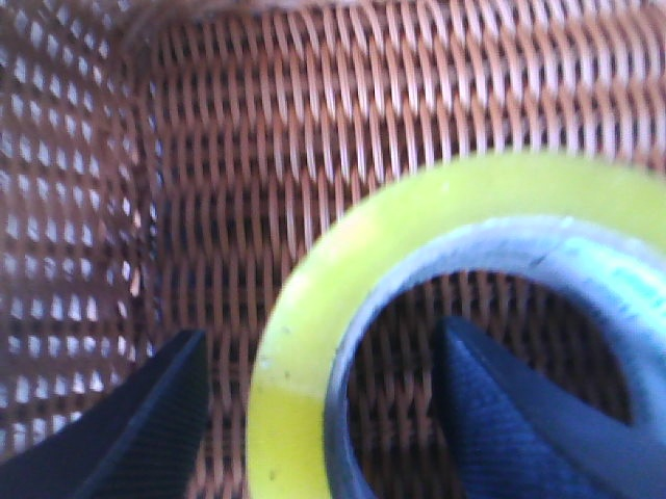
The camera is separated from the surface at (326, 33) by 189 mm.
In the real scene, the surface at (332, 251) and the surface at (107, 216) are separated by 94 mm, point to point.
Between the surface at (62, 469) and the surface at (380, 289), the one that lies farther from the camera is the surface at (380, 289).
